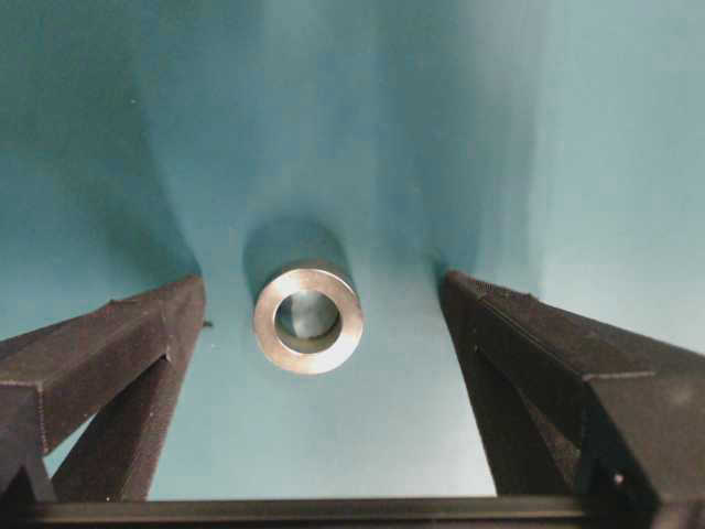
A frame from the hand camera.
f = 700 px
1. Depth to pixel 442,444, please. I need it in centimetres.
Maybe 17.5 centimetres.
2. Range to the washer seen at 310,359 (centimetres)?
15.7 centimetres or so.
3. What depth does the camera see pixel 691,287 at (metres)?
Close to 0.169 metres.
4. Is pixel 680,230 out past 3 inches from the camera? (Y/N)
Y
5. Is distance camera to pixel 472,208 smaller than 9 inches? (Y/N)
Y
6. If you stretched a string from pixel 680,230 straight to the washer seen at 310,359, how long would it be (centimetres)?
I'd say 9.2 centimetres.
